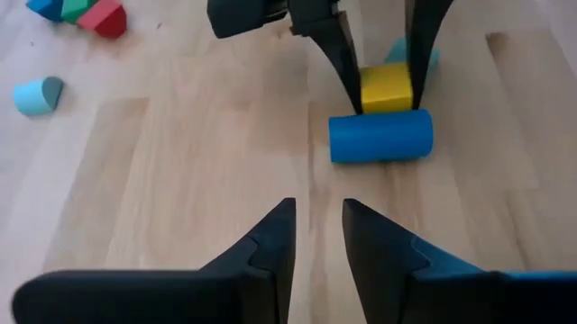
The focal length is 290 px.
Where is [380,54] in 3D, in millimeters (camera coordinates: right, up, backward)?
(74, 91, -239)

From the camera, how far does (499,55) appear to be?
22.1 cm

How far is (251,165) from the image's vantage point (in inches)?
8.32

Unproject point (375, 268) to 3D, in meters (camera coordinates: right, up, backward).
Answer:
(0.021, -0.026, -0.073)

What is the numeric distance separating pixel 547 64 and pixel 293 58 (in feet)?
0.627

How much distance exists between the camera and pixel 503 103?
0.666 ft

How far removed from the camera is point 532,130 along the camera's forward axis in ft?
0.628

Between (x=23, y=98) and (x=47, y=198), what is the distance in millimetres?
104

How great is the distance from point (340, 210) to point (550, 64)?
19.0 centimetres

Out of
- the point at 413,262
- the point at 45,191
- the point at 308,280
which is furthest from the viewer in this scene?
the point at 45,191

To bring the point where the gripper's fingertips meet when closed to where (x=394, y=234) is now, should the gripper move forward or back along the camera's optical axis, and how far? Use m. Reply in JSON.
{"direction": "back", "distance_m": 0.035}

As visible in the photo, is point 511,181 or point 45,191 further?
point 45,191

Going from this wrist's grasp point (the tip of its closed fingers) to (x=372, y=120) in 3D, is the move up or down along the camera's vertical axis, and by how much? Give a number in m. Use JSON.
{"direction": "up", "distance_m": 0.047}

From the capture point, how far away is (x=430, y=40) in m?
0.163

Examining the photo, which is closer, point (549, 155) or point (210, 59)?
point (549, 155)

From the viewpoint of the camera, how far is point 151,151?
230 mm

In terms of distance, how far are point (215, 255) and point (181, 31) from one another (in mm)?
226

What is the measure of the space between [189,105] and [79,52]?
0.158m

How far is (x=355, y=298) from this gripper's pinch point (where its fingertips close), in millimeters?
83

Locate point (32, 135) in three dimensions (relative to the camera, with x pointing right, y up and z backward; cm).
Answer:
(-23.1, 2.6, -25.8)

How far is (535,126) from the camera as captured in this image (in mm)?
193

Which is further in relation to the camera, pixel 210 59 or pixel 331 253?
pixel 210 59

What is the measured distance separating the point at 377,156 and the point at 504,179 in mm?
80

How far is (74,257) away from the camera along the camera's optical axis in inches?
7.88

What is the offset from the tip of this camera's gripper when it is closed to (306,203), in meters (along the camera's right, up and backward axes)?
(0.000, -0.007, -0.083)

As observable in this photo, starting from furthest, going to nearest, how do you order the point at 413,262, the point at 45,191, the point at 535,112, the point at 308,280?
the point at 45,191 → the point at 535,112 → the point at 308,280 → the point at 413,262

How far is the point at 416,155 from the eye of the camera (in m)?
0.182
